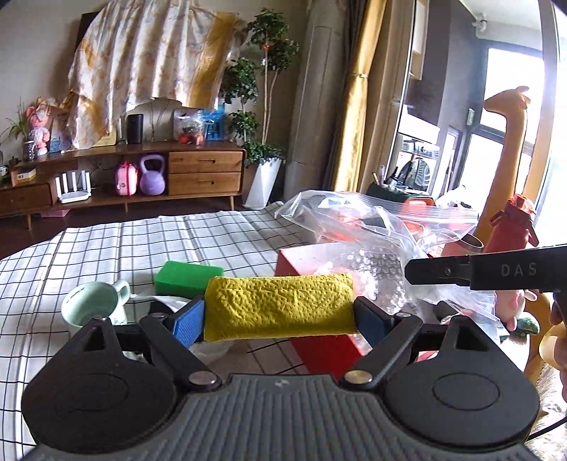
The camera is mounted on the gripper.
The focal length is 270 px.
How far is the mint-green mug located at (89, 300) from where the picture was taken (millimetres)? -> Maybe 296 millimetres.
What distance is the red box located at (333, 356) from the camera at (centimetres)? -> Around 26.9 centimetres.
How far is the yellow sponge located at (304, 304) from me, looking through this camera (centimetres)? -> Close to 13.6 centimetres.
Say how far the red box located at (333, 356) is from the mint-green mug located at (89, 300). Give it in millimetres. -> The distance is about 332 millimetres.
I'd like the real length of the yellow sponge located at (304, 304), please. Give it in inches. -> Somewhere around 3.1 inches.
